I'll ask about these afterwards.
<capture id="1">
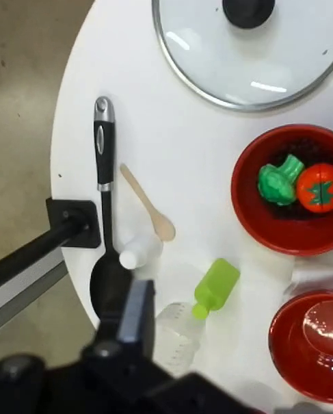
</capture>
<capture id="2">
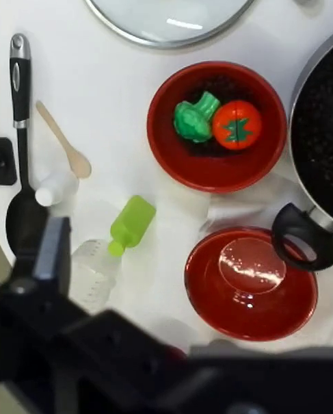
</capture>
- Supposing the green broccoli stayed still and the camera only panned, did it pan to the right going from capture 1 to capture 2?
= yes
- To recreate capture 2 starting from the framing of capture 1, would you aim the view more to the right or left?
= right
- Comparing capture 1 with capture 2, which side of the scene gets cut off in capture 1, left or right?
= right
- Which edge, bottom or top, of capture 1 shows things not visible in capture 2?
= top
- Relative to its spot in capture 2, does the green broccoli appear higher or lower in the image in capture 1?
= lower
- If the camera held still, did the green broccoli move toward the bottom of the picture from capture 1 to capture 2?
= no
